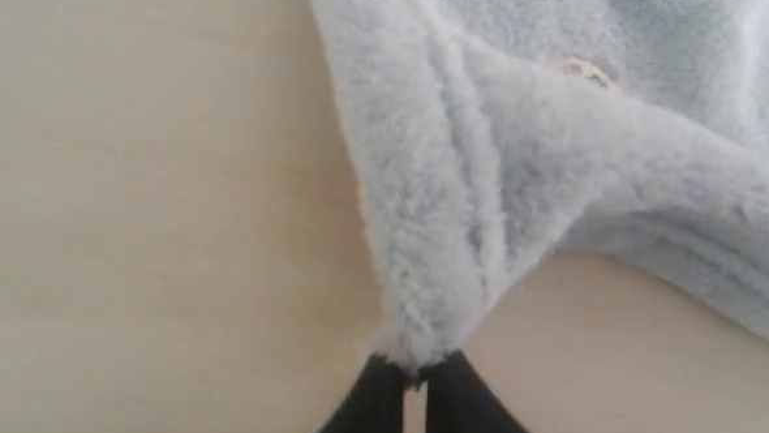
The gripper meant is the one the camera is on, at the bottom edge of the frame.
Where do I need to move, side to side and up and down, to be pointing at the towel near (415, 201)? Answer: Left 0.1 in, up 1.4 in.
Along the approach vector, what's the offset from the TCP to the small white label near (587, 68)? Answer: ~2.5 in.
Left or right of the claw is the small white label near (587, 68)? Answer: Right.
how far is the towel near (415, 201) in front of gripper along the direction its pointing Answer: ~1.3 in.
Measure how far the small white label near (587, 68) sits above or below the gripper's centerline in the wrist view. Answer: Up 2.3 in.
